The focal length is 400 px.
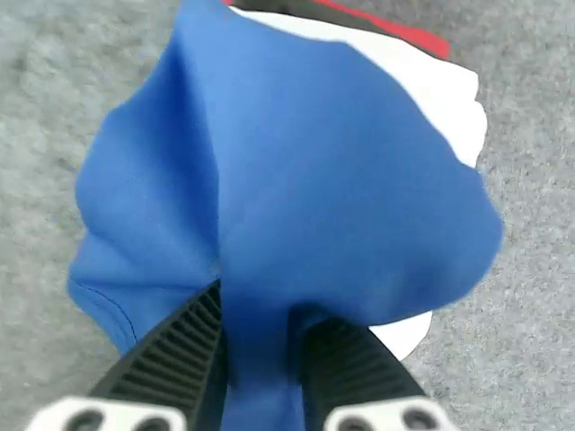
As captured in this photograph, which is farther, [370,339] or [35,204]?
[35,204]

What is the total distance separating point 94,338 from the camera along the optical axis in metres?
0.253

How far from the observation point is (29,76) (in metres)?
0.221

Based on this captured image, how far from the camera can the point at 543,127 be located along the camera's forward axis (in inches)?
11.12

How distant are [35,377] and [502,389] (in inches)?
13.06

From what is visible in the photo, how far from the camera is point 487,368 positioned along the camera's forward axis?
31.2 centimetres

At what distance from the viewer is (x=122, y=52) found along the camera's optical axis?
227 mm

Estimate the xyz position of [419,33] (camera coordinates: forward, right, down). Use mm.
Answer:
(242, 73, -108)

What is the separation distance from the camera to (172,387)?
3.27 inches

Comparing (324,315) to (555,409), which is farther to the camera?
(555,409)

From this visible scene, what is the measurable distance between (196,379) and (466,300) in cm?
25.7

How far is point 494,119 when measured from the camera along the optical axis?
0.275 metres

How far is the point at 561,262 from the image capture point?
30.6cm

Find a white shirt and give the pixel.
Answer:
(432, 84)

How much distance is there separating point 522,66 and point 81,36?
273 millimetres

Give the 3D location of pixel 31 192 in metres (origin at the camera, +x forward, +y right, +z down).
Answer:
(0.232, -0.151, -0.013)

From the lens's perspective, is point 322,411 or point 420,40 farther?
point 420,40

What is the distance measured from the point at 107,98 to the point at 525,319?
0.326 m
